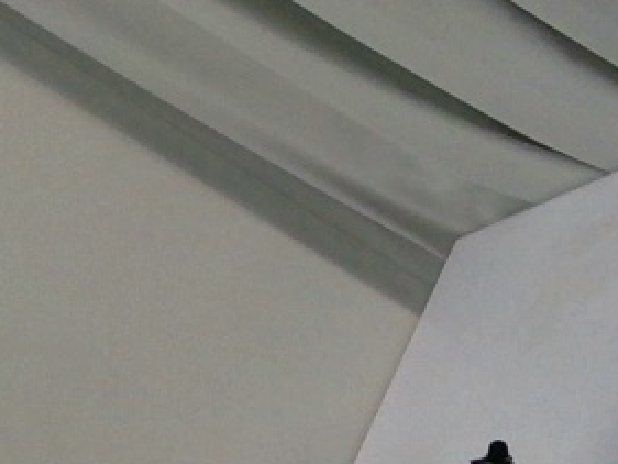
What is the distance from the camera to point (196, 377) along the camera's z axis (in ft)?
2.788

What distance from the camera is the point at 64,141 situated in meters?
0.843

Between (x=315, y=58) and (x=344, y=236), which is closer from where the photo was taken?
(x=315, y=58)

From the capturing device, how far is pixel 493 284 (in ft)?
2.685

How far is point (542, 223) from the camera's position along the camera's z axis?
0.797 meters

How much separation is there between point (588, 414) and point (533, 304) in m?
0.160

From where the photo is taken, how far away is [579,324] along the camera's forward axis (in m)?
0.648

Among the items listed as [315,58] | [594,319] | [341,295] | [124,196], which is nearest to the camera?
[594,319]

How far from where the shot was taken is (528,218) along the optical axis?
2.714 feet

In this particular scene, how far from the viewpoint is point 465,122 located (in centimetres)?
72.2

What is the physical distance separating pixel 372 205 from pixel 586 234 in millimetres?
271

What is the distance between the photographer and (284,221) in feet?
2.987

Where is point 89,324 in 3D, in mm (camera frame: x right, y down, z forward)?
(-210, 88, 820)

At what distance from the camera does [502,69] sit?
0.641 meters

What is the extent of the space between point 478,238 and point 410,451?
248mm

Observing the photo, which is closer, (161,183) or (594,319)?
(594,319)

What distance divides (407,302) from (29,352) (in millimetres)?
396

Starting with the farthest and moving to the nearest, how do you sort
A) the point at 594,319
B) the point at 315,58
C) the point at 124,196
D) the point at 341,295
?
the point at 341,295, the point at 124,196, the point at 315,58, the point at 594,319

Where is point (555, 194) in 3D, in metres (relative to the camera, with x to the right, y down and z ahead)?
(0.214, -0.031, 0.792)

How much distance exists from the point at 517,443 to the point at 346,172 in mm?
349

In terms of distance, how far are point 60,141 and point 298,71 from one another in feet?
0.841

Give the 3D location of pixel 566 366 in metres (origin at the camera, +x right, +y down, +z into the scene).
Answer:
(0.183, 0.097, 0.636)

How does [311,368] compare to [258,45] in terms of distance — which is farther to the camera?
[311,368]
